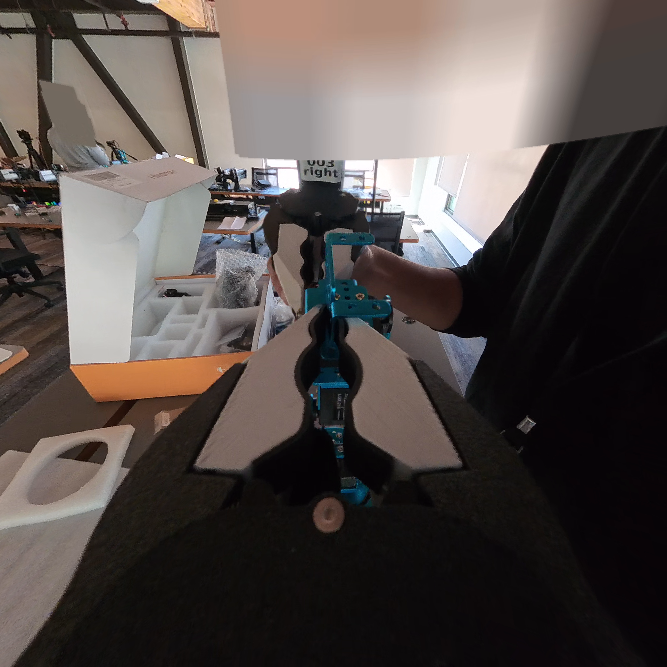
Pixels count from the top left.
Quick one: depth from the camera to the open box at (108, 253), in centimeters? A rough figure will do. About 34 centimeters from the camera.
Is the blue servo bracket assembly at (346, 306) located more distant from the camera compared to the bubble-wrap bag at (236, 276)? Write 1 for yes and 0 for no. 0
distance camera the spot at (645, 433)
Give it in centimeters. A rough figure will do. 16 centimeters.
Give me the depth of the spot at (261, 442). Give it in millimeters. About 68 millimeters from the camera.
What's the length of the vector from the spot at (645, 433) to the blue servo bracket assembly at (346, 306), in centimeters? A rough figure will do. Estimated: 19 centimeters.
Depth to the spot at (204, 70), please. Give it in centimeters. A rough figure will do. Looks like 481 centimeters.
